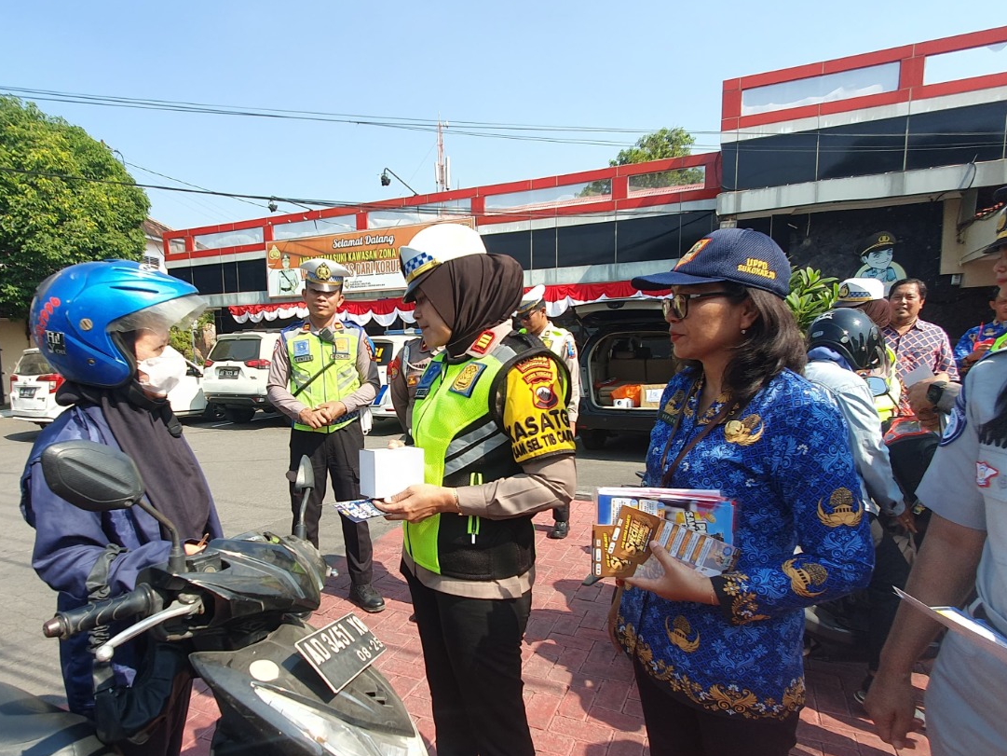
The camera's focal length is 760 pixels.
Quick one: is the blue helmet at column 105, row 316 under 0.6 m wide?
=> yep
Along whichever side is longest, how long is the navy baseball cap at column 727, row 263? A rough figure will do. Tell me briefly.
=> Looks like 0.3 m.
Can you tell how far the person riding motorcycle at column 120, row 543 is from the camera? A rough figure will do. Tell me briefly.
=> Estimated at 1.5 m.
From this vantage point, how far off is the blue helmet at column 105, row 316? A rough figure will do. Tell me briefly.
=> Close to 1.5 m.
